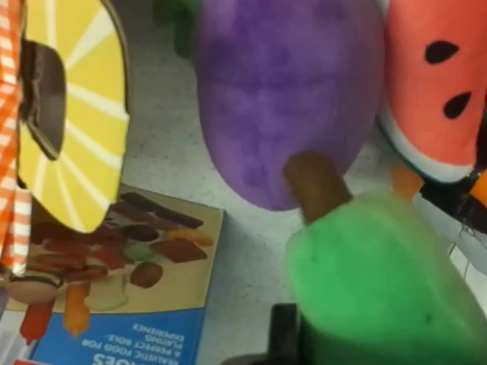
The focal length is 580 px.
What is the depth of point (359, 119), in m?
0.188
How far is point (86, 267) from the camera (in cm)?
26.8
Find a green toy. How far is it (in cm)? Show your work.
Pixel: (400, 345)
Endpoints: (308, 326), (471, 293)
Span in the image = √((471 − 308)² + (326 − 293)²) = 166 px
Actual span ≈ 4.3 cm
Depth = focal length × actual span ÷ span in the image = 580 × 4.3 ÷ 166 = 15.0 cm
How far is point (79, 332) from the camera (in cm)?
24.2
